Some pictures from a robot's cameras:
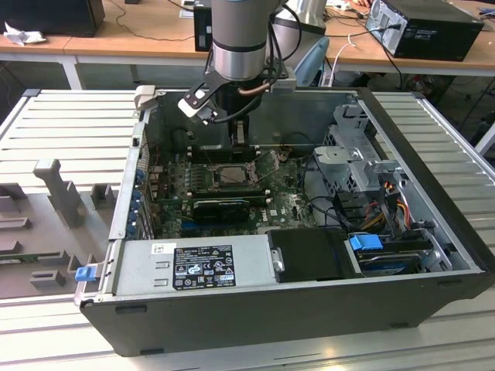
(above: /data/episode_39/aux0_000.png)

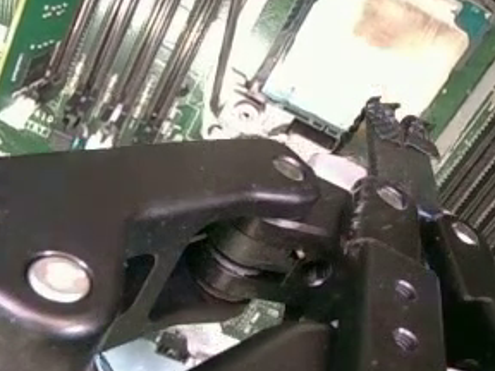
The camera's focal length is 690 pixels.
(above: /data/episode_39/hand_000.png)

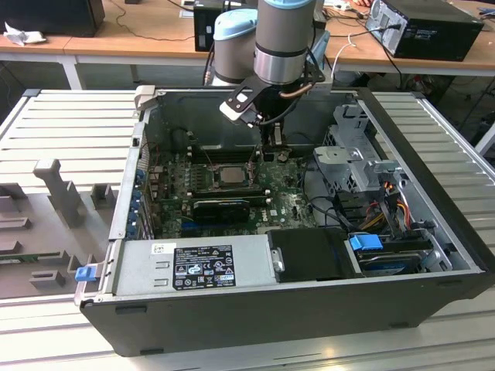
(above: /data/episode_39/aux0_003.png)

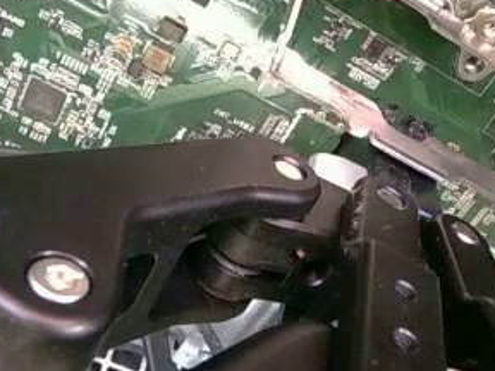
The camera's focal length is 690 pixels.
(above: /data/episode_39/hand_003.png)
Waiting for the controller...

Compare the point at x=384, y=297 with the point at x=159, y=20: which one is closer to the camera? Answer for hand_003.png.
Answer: point at x=384, y=297
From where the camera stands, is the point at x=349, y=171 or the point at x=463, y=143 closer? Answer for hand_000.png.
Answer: point at x=349, y=171
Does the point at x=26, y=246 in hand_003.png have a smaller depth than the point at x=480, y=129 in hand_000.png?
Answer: yes
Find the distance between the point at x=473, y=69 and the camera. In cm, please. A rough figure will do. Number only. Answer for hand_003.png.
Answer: 19
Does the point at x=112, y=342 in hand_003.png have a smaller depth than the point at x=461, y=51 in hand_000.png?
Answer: yes
